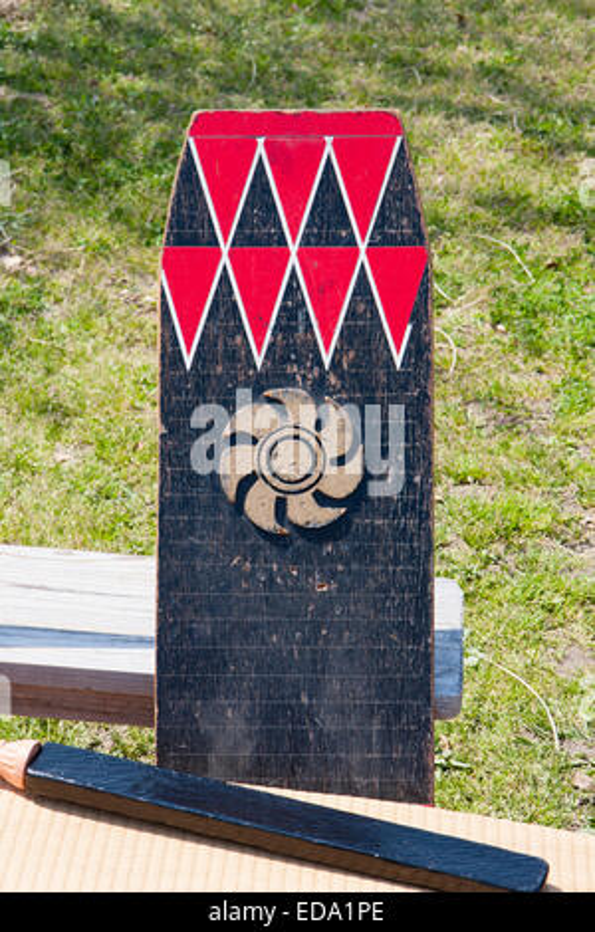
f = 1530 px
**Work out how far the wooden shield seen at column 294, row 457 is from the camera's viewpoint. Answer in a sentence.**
Measured from the camera, the wooden shield seen at column 294, row 457 is 2.81 metres away.

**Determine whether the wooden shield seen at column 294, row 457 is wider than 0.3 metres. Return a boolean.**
true

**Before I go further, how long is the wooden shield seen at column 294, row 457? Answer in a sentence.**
In the real world, the longest dimension of the wooden shield seen at column 294, row 457 is about 1.22 metres.

